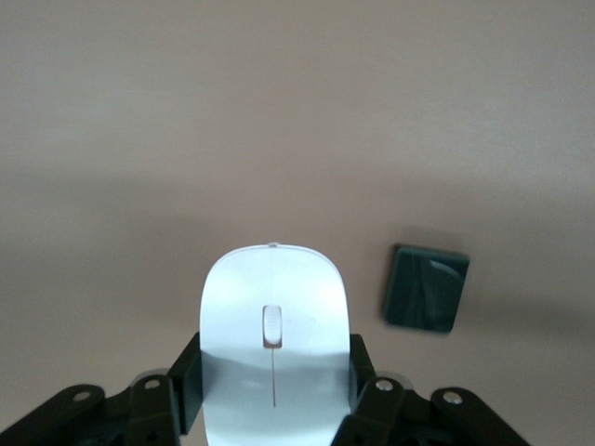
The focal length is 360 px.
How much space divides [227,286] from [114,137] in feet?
0.90

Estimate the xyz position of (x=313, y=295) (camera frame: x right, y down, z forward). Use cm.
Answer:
(0.5, 2.8, 14.6)

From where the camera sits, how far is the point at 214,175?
0.35m

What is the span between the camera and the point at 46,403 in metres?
0.10

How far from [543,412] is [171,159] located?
1.553 feet

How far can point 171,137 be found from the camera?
34.4cm

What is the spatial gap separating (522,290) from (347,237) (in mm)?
188

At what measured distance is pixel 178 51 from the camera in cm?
33.0

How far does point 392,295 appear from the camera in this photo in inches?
14.11

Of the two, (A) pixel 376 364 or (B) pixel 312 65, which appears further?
(A) pixel 376 364

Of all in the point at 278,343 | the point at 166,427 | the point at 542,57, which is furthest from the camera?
the point at 542,57

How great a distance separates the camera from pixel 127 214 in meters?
0.36

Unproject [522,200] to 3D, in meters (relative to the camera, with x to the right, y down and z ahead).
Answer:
(0.217, -0.026, 0.350)

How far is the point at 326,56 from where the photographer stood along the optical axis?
0.33 meters

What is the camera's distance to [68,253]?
36.5 centimetres

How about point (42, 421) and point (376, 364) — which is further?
point (376, 364)

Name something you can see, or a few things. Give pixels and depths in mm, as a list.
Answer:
- phone (427,287): 356 mm
- white mouse (274,325): 143 mm

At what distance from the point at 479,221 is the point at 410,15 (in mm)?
204
